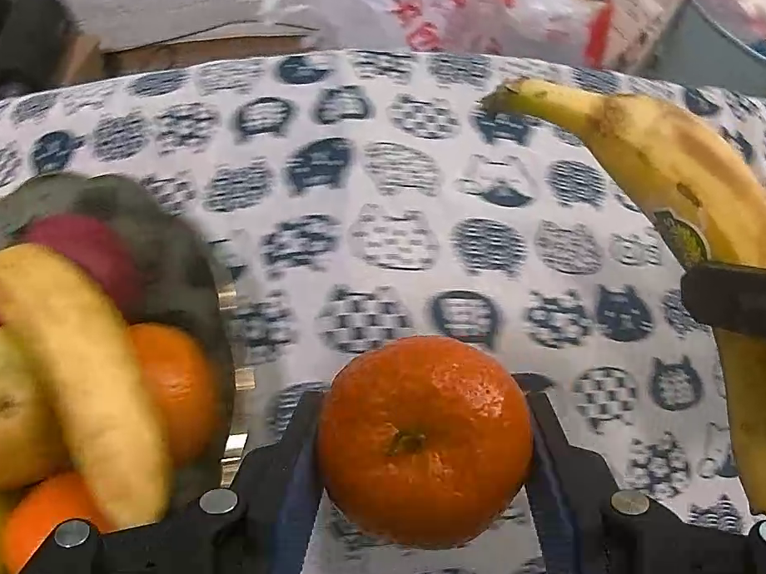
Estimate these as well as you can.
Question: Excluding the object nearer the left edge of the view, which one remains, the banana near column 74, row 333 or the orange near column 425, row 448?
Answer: the orange

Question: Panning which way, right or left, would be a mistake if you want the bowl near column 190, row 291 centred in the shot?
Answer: right

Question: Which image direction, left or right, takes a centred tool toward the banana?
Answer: left

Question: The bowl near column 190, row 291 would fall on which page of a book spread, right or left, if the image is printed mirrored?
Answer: right

